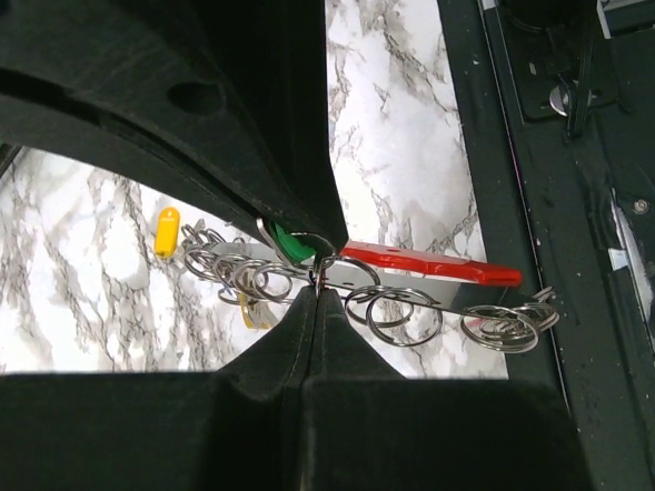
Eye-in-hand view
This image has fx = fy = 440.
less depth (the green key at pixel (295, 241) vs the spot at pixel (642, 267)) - The green key at pixel (295, 241)
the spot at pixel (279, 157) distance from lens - 11 cm
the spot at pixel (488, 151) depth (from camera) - 35 cm
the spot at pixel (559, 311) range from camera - 32 cm
